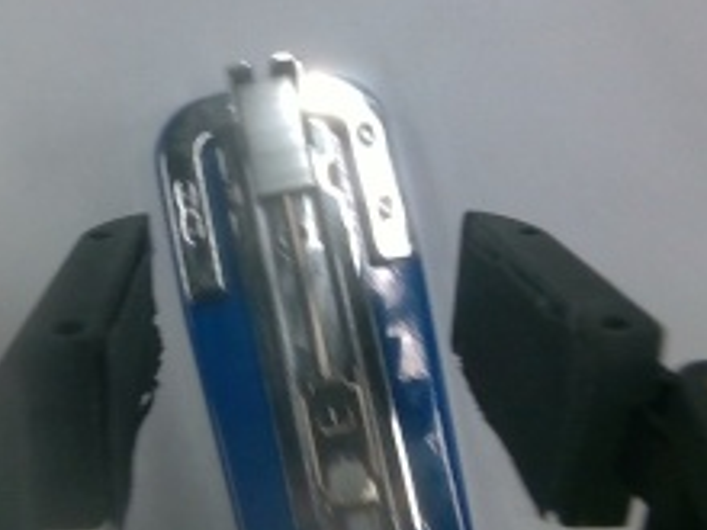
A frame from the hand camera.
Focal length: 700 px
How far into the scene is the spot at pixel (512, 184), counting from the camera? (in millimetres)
181 mm
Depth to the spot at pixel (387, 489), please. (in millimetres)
141 mm
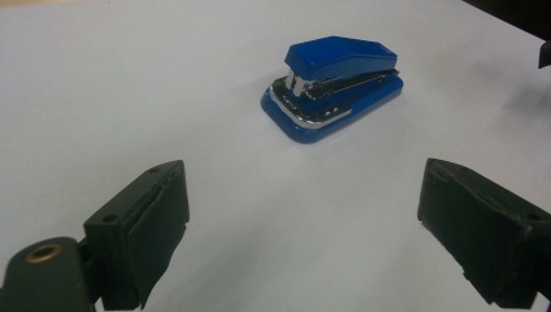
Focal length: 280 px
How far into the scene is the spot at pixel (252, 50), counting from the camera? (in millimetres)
265 mm
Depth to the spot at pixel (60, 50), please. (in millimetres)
217 mm
